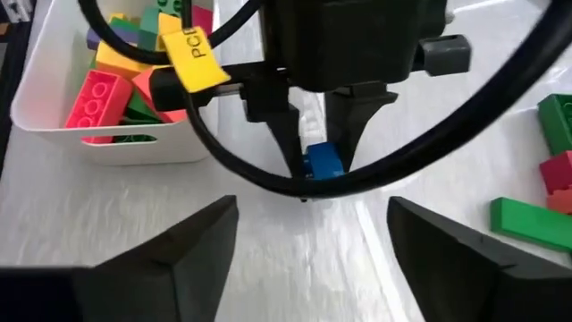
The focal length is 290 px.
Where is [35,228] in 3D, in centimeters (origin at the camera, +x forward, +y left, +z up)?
(25.5, 22.2, -6.0)

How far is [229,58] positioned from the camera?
1.100 feet

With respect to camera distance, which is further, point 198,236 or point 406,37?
point 406,37

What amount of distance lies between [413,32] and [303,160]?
105mm

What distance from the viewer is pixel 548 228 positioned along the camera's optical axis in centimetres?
24.5

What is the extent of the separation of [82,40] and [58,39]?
3.0 centimetres

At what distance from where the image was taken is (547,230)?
0.24m

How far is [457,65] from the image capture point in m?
0.17

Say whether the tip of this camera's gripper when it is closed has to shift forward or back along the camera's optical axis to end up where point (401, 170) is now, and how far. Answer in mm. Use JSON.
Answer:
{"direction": "back", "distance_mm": 44}

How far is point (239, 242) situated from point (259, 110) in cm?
13.8

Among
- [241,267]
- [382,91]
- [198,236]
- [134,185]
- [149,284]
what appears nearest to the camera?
[149,284]

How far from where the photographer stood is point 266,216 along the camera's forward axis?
26.3 centimetres

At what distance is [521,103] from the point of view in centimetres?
31.5

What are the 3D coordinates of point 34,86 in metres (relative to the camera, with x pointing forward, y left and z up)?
(0.225, 0.196, 0.058)

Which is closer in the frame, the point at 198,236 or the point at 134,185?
the point at 198,236

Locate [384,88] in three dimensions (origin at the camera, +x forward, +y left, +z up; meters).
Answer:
(0.171, -0.058, 0.043)

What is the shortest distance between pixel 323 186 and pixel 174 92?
0.320ft

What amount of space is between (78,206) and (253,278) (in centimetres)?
17.4

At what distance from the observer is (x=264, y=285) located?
0.785ft

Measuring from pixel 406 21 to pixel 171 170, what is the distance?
241 millimetres

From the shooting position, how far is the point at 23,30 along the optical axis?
35.0cm

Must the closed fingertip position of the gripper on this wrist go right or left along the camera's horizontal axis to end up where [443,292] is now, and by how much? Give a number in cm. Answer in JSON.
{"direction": "right", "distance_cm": 3.2}

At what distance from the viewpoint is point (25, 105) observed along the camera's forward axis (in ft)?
0.71

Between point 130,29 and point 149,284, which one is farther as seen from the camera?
point 130,29

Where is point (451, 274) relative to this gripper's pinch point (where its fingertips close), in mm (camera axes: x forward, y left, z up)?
(-34, -32, -11)

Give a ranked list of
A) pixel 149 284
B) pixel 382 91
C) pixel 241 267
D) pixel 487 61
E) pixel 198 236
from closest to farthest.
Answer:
1. pixel 149 284
2. pixel 198 236
3. pixel 382 91
4. pixel 241 267
5. pixel 487 61

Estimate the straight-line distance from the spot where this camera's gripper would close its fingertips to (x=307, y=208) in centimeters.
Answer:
15.9
